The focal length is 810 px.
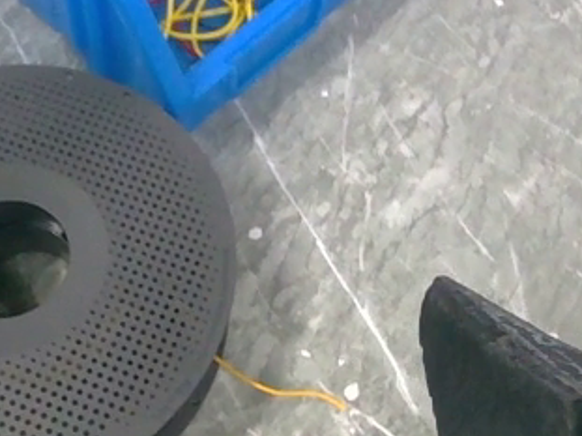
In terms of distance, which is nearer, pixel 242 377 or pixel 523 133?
pixel 242 377

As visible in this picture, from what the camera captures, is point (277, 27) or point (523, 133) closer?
point (277, 27)

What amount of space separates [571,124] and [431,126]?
0.274 ft

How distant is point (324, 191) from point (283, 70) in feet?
0.267

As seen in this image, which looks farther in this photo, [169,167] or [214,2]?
[214,2]

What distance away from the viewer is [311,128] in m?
0.462

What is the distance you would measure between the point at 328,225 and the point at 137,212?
0.120m

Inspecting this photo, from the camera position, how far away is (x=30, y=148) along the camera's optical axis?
36.2 cm

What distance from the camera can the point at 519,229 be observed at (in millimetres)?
451

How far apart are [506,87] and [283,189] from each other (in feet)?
0.500

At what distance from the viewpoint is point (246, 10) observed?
470 mm

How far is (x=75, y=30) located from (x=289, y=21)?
11.3 centimetres

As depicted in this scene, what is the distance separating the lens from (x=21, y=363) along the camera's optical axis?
1.054 feet

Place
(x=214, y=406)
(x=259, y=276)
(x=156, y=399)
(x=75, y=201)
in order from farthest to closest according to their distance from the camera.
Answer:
1. (x=259, y=276)
2. (x=214, y=406)
3. (x=75, y=201)
4. (x=156, y=399)

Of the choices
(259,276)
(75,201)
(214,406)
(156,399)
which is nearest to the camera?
(156,399)

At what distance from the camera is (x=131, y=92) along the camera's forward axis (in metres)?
0.380

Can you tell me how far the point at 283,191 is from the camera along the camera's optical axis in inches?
17.43

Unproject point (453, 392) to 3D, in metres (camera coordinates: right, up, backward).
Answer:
(0.025, -0.027, -0.131)

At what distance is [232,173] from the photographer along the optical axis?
44.4cm

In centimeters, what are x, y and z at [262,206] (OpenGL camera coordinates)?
(-1.6, 0.6, -43.8)

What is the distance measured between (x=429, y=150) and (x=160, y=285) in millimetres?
193

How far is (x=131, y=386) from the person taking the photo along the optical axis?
325 millimetres

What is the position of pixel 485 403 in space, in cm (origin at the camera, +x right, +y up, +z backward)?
(2.7, -2.6, -11.7)
